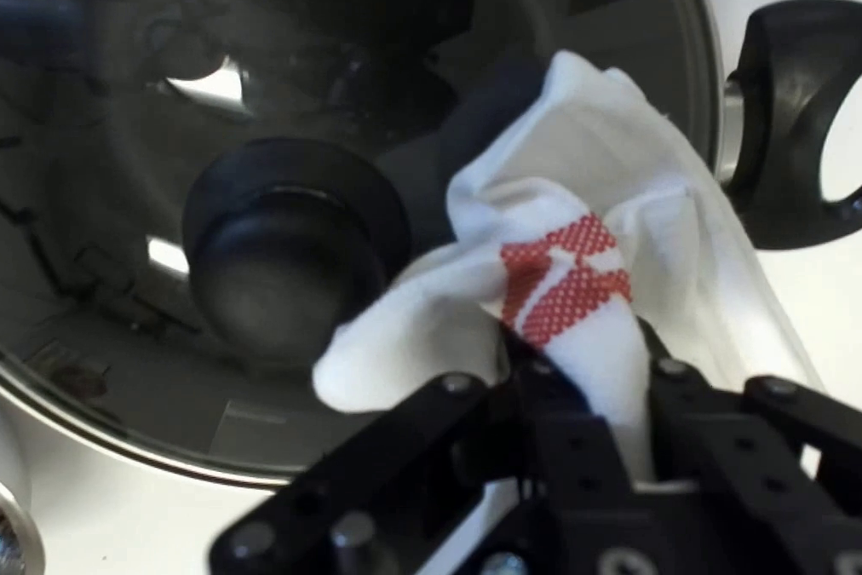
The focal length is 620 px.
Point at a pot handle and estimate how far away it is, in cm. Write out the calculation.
Pixel: (818, 39)
Endpoints: (832, 240), (843, 0)
Size in the image = sqrt((843 - 832)^2 + (240 - 0)^2) = 240 px
Physical size: about 10.2 cm
Distance = focal length * physical size / size in the image = 620 * 10.2 / 240 = 26.4 cm
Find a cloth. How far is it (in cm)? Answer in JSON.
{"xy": [603, 244], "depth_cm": 13.7}
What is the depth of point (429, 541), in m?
0.110
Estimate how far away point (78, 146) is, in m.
0.287
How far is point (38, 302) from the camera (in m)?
0.256
